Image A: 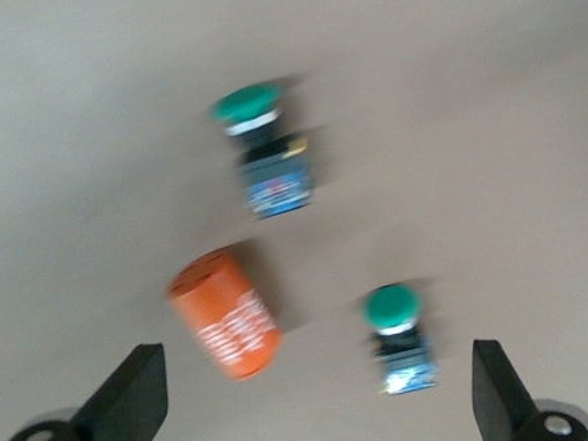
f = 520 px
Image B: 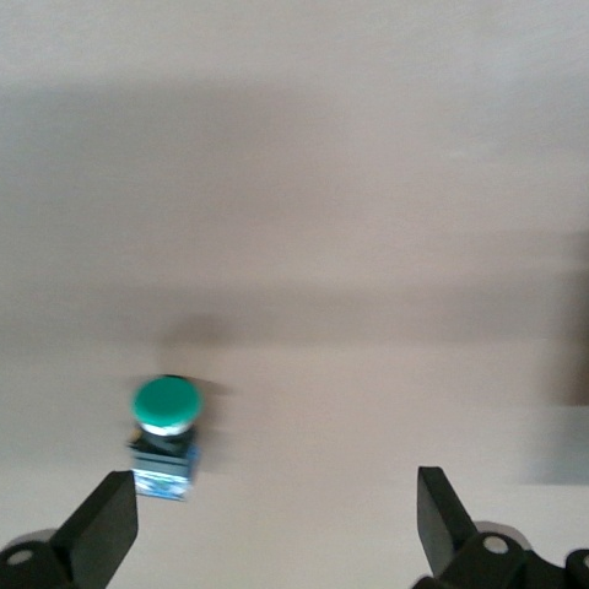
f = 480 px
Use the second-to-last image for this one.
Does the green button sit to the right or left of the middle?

right

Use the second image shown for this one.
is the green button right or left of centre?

left

